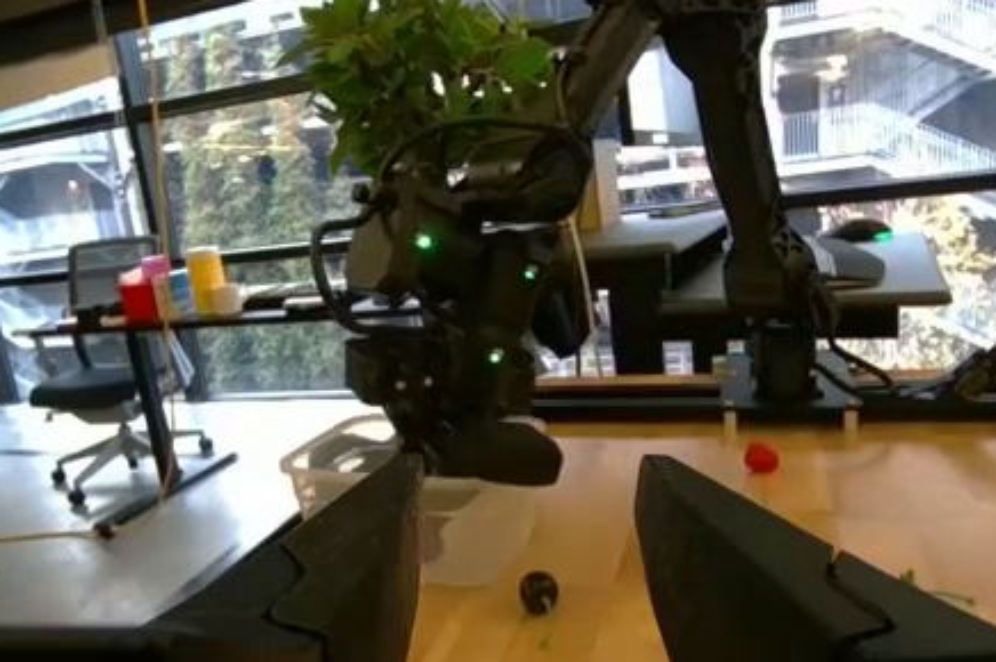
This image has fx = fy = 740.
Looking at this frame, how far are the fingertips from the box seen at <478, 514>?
About 15.8in from the box seen at <478, 514>.
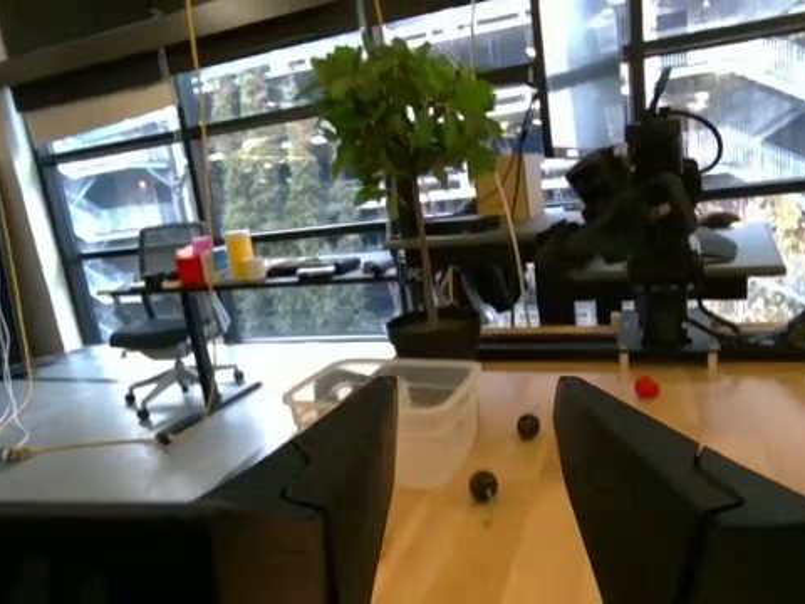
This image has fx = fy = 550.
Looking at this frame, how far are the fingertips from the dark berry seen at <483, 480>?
About 14.9in from the dark berry seen at <483, 480>.
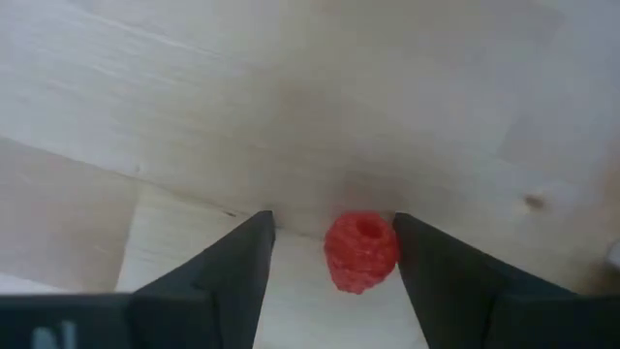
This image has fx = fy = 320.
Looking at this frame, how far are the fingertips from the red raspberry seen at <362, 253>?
About 0.9in from the red raspberry seen at <362, 253>.
